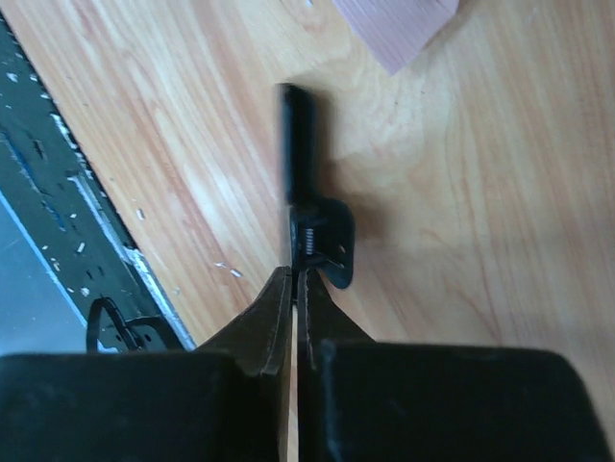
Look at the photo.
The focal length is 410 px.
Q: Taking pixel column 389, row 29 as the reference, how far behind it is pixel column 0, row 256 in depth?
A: Relative to pixel column 389, row 29, pixel column 0, row 256 is further back by 240 millimetres.
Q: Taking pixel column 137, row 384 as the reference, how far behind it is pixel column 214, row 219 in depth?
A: Relative to pixel column 137, row 384, pixel column 214, row 219 is further back by 172 millimetres.
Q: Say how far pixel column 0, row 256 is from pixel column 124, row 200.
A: In the real scene, pixel column 0, row 256 and pixel column 124, row 200 are separated by 217 millimetres, point to point.
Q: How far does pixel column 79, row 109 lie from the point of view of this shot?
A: Measured from the camera, pixel column 79, row 109 is 216 millimetres away.
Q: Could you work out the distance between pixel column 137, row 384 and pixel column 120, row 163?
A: Measured point to point, pixel column 137, row 384 and pixel column 120, row 163 are 213 millimetres apart.
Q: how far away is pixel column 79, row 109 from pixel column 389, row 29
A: The 3D distance between pixel column 389, row 29 and pixel column 79, row 109 comes to 175 millimetres.
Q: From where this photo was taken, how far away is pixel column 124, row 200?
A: The camera sees pixel column 124, row 200 at a depth of 234 millimetres.
